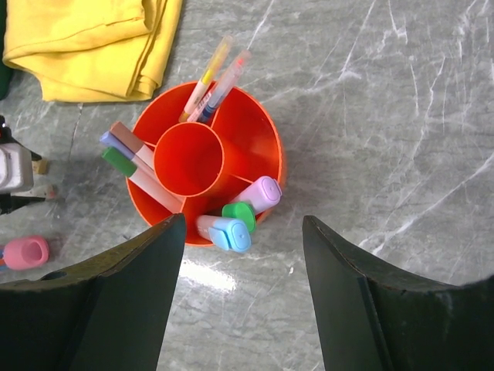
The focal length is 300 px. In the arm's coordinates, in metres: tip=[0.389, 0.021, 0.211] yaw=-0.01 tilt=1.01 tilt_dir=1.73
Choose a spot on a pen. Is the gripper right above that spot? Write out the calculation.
Pen: at (214, 63)
Where the gripper would land: (294, 220)
Offset right in the picture ≈ -0.046 m
Offset up in the picture ≈ 0.126 m
Picture right, in the arm's axes = (cos(yaw), sin(yaw)) = (cos(-0.01), sin(-0.01)) = (1.000, -0.010)
Picture up, in the arm's axes = (-sin(yaw), cos(yaw)) = (0.010, 1.000)
Move = offset right × picture right + offset up × picture up = -0.046 × (1.000, -0.010) + 0.126 × (0.010, 1.000) = (-0.045, 0.126) m
Goal = tip + move = (0.389, 0.021) + (-0.045, 0.126) = (0.344, 0.147) m
Distance to move = √((-0.045)² + 0.126²) = 0.134 m
Lined up (within 0.02 m)? 0.134 ≥ 0.02, so no
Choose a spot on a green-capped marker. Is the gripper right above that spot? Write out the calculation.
Green-capped marker: at (239, 210)
Where the gripper would land: (294, 220)
Offset right in the picture ≈ -0.028 m
Offset up in the picture ≈ 0.008 m
Picture right, in the arm's axes = (cos(yaw), sin(yaw)) = (cos(-0.01), sin(-0.01)) = (1.000, -0.010)
Picture up, in the arm's axes = (-sin(yaw), cos(yaw)) = (0.010, 1.000)
Move = offset right × picture right + offset up × picture up = -0.028 × (1.000, -0.010) + 0.008 × (0.010, 1.000) = (-0.028, 0.008) m
Goal = tip + move = (0.389, 0.021) + (-0.028, 0.008) = (0.361, 0.029) m
Distance to move = √((-0.028)² + 0.008²) = 0.029 m
Lined up (within 0.02 m)? 0.029 ≥ 0.02, so no
